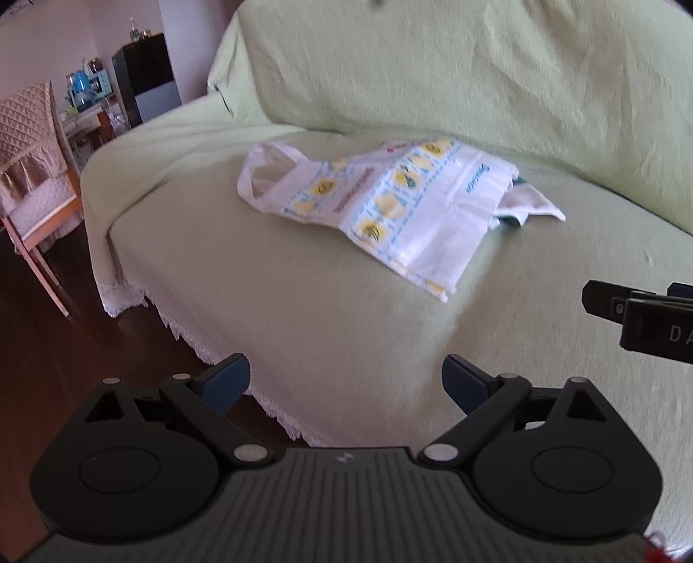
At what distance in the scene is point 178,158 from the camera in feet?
2.21

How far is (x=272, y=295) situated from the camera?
0.37 meters

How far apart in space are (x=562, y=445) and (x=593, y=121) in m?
0.61

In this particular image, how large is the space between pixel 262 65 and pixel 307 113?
0.22 m

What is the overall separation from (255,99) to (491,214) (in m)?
0.80

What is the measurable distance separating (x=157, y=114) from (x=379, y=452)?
87.28 inches

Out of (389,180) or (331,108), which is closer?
(389,180)

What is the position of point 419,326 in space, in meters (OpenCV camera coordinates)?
(0.071, 0.043, 0.313)

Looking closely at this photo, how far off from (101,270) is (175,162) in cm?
40.4

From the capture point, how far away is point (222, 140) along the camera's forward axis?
73.3 cm

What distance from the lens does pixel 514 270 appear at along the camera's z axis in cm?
34.7

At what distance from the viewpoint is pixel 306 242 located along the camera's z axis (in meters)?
0.41

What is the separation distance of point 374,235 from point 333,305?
9.1 centimetres

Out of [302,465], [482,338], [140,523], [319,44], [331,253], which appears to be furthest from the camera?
[319,44]

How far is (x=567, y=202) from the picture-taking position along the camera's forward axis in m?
0.44

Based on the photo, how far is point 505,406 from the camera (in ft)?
0.25

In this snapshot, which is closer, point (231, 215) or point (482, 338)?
point (482, 338)

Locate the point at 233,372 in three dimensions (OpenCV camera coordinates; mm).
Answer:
(-45, 35, 119)

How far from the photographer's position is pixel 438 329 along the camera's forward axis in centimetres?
30.9

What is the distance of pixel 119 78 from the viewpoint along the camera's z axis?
1370 mm

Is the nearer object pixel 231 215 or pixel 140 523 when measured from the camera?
pixel 140 523

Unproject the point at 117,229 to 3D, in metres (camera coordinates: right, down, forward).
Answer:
(-0.542, -0.127, 0.609)

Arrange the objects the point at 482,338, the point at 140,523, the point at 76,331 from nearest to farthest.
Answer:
the point at 140,523 < the point at 482,338 < the point at 76,331
